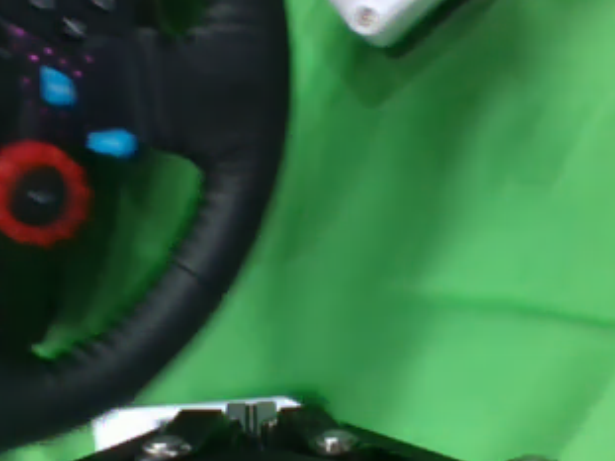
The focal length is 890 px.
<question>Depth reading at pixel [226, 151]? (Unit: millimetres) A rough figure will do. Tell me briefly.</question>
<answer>I'd estimate 331 millimeters.</answer>
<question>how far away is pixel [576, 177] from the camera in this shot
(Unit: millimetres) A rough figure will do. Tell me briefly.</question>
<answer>388 millimeters or so.</answer>
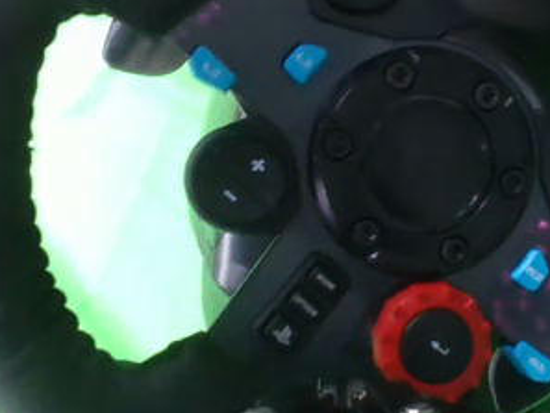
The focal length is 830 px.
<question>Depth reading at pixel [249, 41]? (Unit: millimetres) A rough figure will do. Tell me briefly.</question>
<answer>I'd estimate 242 millimeters.</answer>
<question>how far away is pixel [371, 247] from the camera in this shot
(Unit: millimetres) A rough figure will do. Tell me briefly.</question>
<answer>253 millimeters or so.</answer>
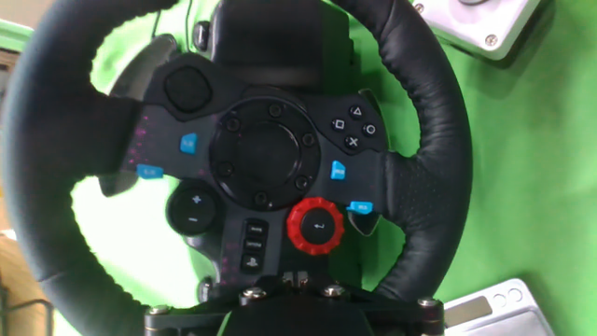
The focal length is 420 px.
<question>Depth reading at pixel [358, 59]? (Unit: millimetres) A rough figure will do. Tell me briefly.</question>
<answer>I'd estimate 402 millimeters.</answer>
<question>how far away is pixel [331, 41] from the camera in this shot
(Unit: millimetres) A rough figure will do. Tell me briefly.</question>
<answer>347 millimeters or so.</answer>
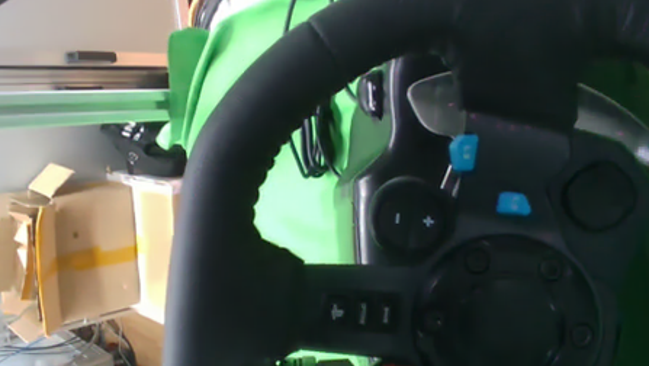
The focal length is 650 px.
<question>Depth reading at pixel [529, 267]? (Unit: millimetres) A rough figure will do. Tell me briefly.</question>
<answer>I'd estimate 255 millimeters.</answer>
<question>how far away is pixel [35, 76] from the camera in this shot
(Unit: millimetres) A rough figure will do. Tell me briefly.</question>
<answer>1578 millimeters or so.</answer>
